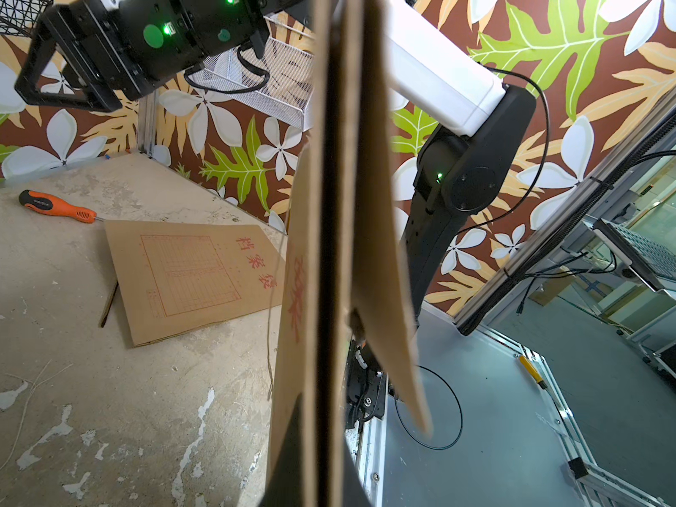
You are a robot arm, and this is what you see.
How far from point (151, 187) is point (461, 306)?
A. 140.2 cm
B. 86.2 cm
B
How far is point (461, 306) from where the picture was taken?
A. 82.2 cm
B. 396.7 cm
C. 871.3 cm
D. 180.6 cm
A
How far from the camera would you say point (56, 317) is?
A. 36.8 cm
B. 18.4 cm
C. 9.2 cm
A
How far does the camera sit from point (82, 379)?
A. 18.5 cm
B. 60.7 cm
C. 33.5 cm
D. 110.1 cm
C
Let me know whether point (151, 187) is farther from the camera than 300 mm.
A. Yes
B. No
A
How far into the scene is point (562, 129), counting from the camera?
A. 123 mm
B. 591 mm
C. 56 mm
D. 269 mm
B
